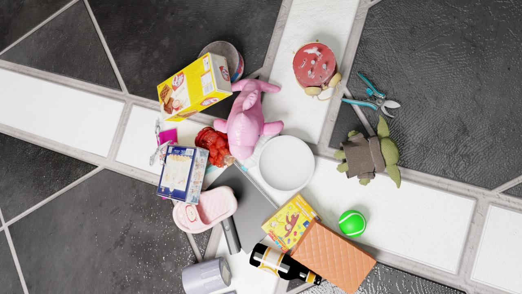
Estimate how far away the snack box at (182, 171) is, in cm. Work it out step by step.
Endpoints: (188, 146), (176, 200)
Actual size ≈ 14.7 cm
Apparent size = √((188 - 176)² + (200 - 146)²) = 55 px
Focal length ≈ 370 px
Distance from the camera = focal length · actual size / apparent size = 370 · 14.7 / 55 = 98.9 cm
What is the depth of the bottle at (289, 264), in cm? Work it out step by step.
Endpoints: (251, 252), (321, 281)
Actual size ≈ 18.9 cm
Apparent size = √((321 - 251)² + (281 - 252)²) = 76 px
Distance from the camera = focal length · actual size / apparent size = 370 · 18.9 / 76 = 92.0 cm
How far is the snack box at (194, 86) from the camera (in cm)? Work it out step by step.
Endpoints: (159, 104), (228, 68)
Actual size ≈ 21.0 cm
Apparent size = √((228 - 159)² + (104 - 68)²) = 78 px
Distance from the camera = focal length · actual size / apparent size = 370 · 21.0 / 78 = 99.6 cm
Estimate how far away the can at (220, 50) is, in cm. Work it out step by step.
Endpoints: (202, 49), (240, 78)
Actual size ≈ 13.6 cm
Apparent size = √((240 - 202)² + (78 - 49)²) = 48 px
Distance from the camera = focal length · actual size / apparent size = 370 · 13.6 / 48 = 104.8 cm
